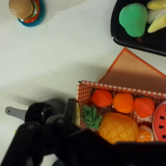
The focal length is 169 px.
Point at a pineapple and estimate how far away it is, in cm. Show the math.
Pixel: (118, 127)
Edges: (99, 128), (138, 128)
Size in the image = 138 - 99 = 39 px
Actual size: about 9.6 cm
Depth = focal length * actual size / size in the image = 169 * 9.6 / 39 = 41.6 cm
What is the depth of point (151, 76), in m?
0.458
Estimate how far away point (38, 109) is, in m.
0.476
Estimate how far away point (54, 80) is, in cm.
52.3
